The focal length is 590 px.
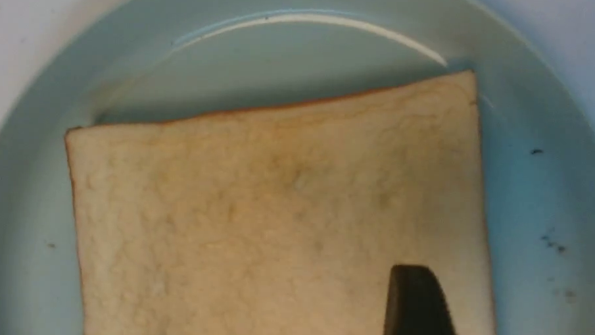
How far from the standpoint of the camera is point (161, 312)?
16.8 centimetres

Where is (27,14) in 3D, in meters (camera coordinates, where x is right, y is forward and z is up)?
(-0.089, 0.197, 0.051)

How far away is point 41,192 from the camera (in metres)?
0.19

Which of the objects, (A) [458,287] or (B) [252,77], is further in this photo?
(B) [252,77]

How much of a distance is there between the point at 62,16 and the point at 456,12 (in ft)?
0.41

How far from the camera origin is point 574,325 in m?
0.17

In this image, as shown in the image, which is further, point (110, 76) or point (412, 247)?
point (110, 76)

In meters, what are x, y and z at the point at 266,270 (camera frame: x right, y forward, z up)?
(-0.009, 0.167, -0.029)

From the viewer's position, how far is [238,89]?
185mm

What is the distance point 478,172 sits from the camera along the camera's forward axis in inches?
6.42

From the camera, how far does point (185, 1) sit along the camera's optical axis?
0.585 ft

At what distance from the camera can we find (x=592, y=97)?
177 millimetres

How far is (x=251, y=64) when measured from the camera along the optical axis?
0.18 meters

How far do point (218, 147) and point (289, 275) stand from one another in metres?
0.04

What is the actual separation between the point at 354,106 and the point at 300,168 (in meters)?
0.02

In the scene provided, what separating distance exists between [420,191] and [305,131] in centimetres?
3.6
